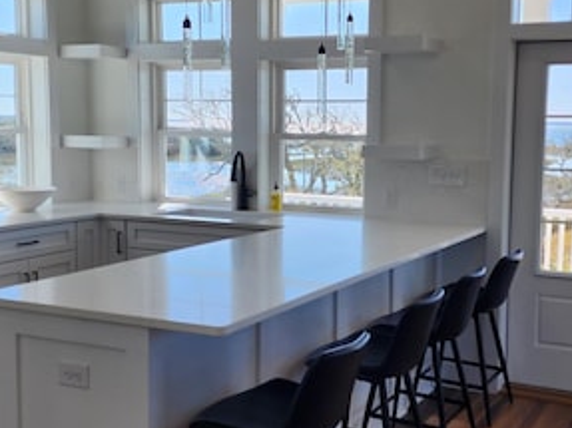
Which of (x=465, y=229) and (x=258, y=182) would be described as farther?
(x=258, y=182)

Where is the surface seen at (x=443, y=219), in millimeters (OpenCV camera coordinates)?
(879, 33, 4611)

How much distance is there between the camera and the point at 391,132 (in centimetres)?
470

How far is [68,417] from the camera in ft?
8.13

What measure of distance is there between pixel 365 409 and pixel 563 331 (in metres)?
1.46

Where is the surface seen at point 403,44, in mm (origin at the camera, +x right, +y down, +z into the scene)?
(625, -897, 4401)

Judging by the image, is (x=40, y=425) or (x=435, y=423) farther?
(x=435, y=423)

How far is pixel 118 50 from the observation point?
5.41 m

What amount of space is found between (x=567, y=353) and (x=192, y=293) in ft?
8.68

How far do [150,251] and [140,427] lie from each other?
8.64ft

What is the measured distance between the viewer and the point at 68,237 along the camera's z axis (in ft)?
15.8

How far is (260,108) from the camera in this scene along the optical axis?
16.8 feet

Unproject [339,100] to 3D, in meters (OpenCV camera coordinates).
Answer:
(0.32, -0.68, 4.99)

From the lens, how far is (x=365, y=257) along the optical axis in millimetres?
3315

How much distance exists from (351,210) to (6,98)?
2.26 meters

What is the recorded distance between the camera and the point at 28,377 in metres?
2.53

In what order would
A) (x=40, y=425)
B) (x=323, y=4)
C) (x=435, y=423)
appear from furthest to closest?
1. (x=323, y=4)
2. (x=435, y=423)
3. (x=40, y=425)

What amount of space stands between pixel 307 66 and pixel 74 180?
1784 millimetres

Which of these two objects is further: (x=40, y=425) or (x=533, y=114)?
(x=533, y=114)

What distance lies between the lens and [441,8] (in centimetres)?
450

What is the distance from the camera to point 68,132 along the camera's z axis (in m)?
5.57

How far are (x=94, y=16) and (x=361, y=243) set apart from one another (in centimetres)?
290

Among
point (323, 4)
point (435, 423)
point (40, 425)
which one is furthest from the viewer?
point (323, 4)
